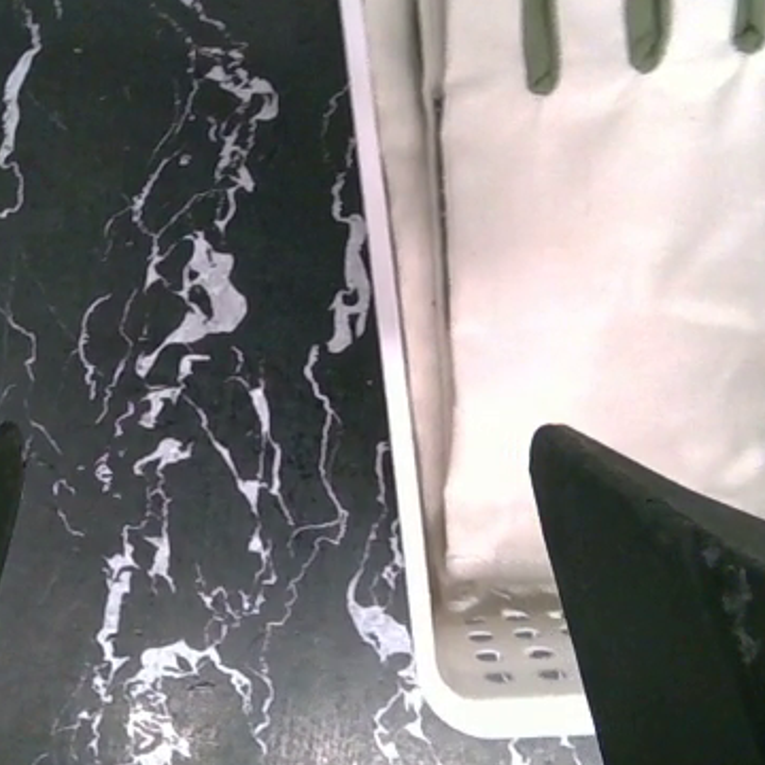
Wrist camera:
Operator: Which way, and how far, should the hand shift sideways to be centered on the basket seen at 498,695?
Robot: 0.06 metres to the right
